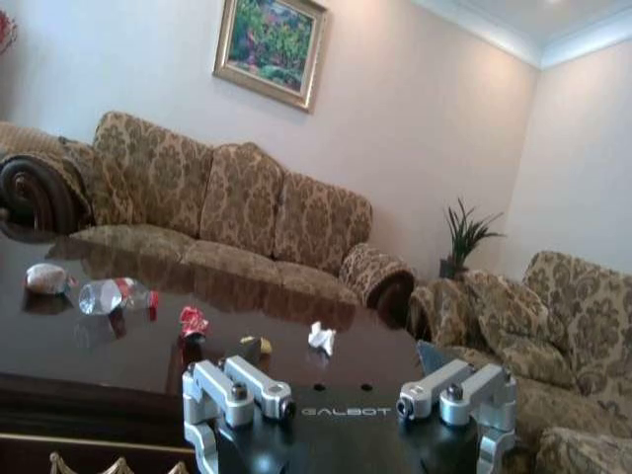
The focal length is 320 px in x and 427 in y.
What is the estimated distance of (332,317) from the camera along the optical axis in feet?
4.316

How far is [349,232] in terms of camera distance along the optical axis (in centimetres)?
251.2

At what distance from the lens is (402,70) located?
285.1cm

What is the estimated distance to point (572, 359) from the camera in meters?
1.606

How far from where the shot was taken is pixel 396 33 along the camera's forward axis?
280.8cm

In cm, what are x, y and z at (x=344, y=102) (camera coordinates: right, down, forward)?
(20.3, -88.6, 275.9)

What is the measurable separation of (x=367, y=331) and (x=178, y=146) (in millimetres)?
1695

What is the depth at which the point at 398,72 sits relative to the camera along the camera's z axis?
2.847 meters

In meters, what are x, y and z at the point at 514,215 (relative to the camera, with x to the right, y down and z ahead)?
(1.923, -0.179, 3.169)

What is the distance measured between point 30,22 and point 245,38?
4.720 ft

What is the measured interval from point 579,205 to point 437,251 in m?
1.127

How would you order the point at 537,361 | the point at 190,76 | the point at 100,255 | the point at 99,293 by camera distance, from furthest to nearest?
the point at 190,76 > the point at 537,361 > the point at 100,255 > the point at 99,293

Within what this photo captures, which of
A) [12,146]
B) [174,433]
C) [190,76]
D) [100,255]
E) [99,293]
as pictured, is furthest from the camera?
[190,76]

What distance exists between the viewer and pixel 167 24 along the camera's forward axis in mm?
2390

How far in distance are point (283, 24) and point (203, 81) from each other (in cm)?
71.9

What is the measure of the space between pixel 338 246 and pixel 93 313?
1.856m

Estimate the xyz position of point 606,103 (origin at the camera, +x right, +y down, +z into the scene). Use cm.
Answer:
(227.5, -81.2, 255.5)

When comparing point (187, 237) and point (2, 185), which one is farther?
point (187, 237)

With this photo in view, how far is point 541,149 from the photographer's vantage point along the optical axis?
9.945 ft

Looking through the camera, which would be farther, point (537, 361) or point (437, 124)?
point (437, 124)

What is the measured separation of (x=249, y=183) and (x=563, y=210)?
2.611m

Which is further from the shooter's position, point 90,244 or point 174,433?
point 90,244

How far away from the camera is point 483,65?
3032 mm
